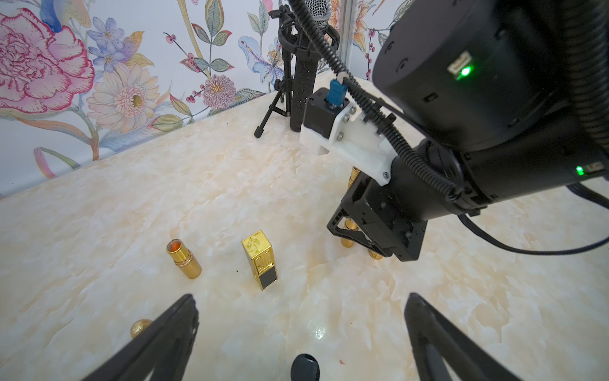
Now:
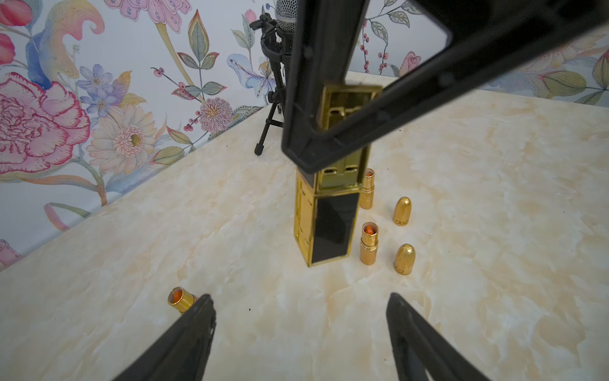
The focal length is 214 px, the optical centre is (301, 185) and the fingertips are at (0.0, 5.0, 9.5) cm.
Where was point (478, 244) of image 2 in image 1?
[441, 243]
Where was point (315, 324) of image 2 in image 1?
[295, 289]
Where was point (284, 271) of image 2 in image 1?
[272, 243]
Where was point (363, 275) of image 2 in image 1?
[341, 255]
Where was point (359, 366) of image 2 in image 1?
[328, 326]
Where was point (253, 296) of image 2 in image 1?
[241, 260]
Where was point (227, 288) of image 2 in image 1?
[218, 251]
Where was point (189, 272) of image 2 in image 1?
[181, 233]
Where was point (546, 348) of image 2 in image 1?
[478, 327]
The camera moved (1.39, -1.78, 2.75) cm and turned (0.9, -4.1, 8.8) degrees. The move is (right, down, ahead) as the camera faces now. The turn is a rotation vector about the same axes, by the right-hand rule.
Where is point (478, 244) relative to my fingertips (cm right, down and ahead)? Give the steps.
Match in image 1: (441, 243)
Lens distortion: small
Corrected for the turn = (441, 243) rotated by (-0.9, 4.1, -8.8) degrees = (473, 225)
Disparity in y = 225 - 244 = -19 px
Pixels from centre = 225 - 185 = 40 px
Depth = (focal length × move down - pixels from centre × move ahead) / disparity = (214 × (-1.78) - 40 × 2.75) / (-19) = (-380.92 - 110) / (-19) = -490.92 / (-19) = 25.8 cm
Right of the camera ≈ 21.4 cm
Down from the camera ≈ 6.7 cm
Offset = (right, down, depth) - fingertips = (21.4, 6.7, 25.8) - (0.0, 5.0, 9.5) = (21.4, 1.7, 16.3) cm
Would the fingertips close on that exact spot? no
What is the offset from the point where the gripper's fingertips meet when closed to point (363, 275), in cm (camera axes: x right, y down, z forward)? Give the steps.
Match in image 1: (341, 255)
Lens distortion: small
Corrected for the turn = (341, 255) rotated by (-0.9, 4.1, -8.8) degrees = (368, 252)
Disparity in y = 252 - 275 = -23 px
Pixels from centre = 252 - 185 = 67 px
Depth = (focal length × move down - pixels from centre × move ahead) / disparity = (214 × (-1.78) - 67 × 2.75) / (-23) = (-380.92 - 184.25) / (-23) = -565.17 / (-23) = 24.6 cm
Right of the camera ≈ 7.1 cm
Down from the camera ≈ 9.7 cm
Offset = (right, down, depth) - fingertips = (7.1, 9.7, 24.6) - (0.0, 5.0, 9.5) = (7.1, 4.7, 15.1) cm
Would the fingertips close on that exact spot? no
